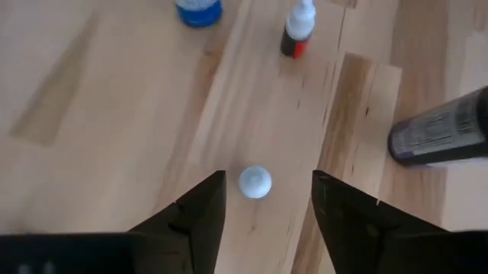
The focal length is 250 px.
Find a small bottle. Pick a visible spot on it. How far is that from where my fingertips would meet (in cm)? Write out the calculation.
Where the fingertips would meet: at (272, 179), depth: about 10.9 cm
Small bottle: at (300, 21), depth: about 15.0 cm
Ahead = object depth - fingertip depth = 15.0 - 10.9 = 4.1 cm
Right of the fingertips: about 2.1 cm
Down from the fingertips: about -8.9 cm
Distance = sqrt(ahead^2 + right^2 + down^2) = sqrt(4.1^2 + 2.1^2 + (-8.9)^2) = 10.0 cm
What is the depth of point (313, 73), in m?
0.18
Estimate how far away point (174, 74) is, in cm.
18.2
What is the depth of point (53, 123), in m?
0.17
